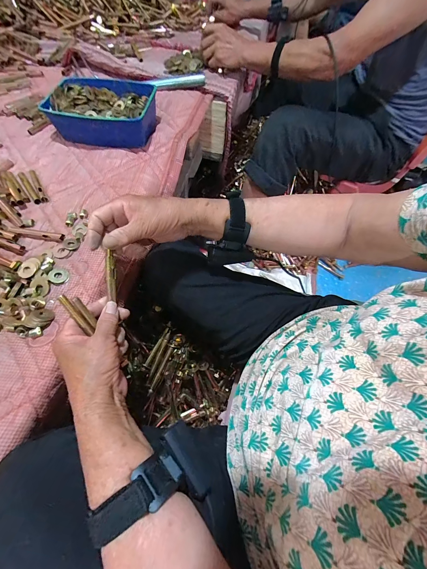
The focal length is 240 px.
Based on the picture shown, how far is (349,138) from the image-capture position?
2.338ft

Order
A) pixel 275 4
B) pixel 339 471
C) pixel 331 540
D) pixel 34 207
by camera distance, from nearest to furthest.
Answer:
1. pixel 331 540
2. pixel 339 471
3. pixel 34 207
4. pixel 275 4

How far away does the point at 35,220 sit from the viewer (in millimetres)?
411

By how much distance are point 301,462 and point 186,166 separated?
27.59 inches

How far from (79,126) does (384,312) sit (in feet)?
1.969

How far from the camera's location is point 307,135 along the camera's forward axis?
2.173 feet

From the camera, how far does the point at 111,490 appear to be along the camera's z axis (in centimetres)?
20.4

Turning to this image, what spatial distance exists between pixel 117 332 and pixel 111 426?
0.107m

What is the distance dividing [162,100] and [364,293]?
928mm

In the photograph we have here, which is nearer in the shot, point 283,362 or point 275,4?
point 283,362

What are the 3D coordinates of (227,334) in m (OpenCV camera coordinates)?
(0.024, 0.084, 0.414)

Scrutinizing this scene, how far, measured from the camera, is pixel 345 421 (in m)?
0.218

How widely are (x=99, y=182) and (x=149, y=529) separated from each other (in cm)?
49.7

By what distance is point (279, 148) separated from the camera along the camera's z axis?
0.650 meters

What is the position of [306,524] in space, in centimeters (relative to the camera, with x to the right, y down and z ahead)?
(6.8, 17.6, 17.9)

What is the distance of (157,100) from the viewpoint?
593mm

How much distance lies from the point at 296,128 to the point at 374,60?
0.975 feet

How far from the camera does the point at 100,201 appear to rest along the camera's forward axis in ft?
1.433

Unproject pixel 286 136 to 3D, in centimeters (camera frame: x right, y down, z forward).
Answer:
(19.3, -38.9, 64.3)

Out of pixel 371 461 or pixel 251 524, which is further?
pixel 251 524

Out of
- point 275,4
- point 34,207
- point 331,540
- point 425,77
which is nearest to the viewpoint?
point 331,540

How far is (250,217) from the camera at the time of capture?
0.339m
